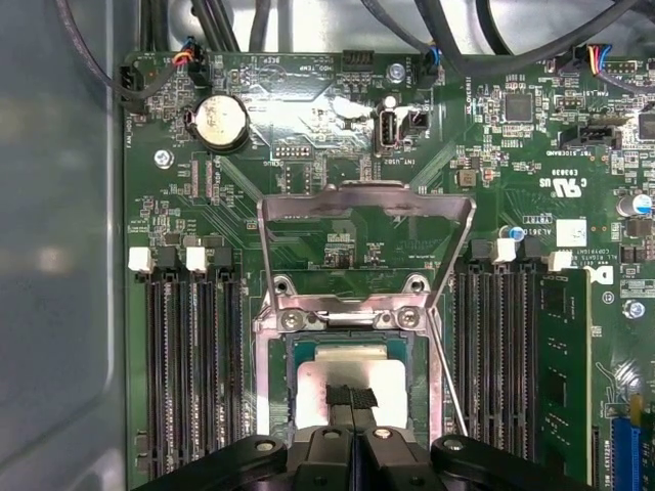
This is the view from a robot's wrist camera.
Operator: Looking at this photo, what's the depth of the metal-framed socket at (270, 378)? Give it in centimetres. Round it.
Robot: 17
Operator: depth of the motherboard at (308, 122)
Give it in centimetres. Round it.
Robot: 17
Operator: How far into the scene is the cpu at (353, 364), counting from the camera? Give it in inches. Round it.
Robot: 6
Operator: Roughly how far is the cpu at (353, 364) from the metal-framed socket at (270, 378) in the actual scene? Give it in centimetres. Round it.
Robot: 3
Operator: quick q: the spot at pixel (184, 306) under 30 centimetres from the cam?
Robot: Yes
